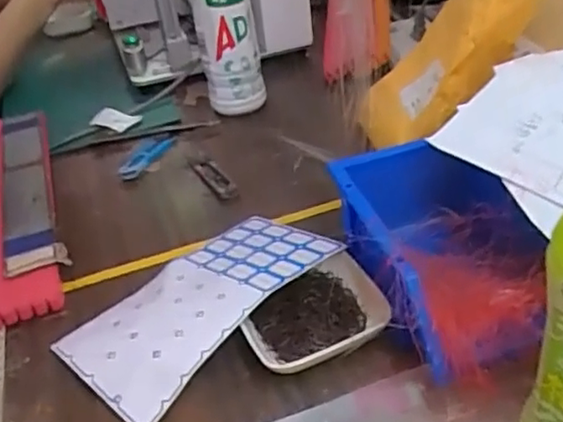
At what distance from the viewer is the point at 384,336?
42.3cm

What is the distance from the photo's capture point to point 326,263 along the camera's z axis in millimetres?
487

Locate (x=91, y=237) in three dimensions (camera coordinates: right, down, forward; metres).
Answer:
(-0.196, 0.027, 0.658)

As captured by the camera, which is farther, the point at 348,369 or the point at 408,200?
the point at 408,200

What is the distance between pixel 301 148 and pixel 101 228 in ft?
0.72

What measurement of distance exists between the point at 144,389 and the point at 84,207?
301mm

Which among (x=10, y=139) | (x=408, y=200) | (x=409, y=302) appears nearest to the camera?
(x=409, y=302)

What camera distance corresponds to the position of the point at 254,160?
0.66 m

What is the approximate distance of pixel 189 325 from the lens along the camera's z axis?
442 mm

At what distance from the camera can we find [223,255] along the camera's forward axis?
51.9 centimetres

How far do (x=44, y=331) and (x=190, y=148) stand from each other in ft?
0.89

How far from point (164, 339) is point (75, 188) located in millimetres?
306

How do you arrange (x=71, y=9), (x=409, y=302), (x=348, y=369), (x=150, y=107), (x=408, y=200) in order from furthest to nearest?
(x=71, y=9) > (x=150, y=107) > (x=408, y=200) > (x=348, y=369) > (x=409, y=302)

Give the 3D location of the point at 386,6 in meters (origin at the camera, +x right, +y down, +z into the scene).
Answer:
(0.141, -0.276, 0.832)

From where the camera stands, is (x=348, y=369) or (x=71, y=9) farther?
(x=71, y=9)

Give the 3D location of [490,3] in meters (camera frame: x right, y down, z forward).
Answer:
(0.159, -0.158, 0.467)

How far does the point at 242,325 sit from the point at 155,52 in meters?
0.54

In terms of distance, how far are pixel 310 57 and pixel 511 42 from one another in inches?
15.86

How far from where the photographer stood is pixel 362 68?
31.62 inches

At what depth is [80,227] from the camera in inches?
26.10

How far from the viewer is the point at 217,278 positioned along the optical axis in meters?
0.48

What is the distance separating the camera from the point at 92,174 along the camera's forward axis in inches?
26.85

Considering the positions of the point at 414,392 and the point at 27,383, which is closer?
the point at 414,392
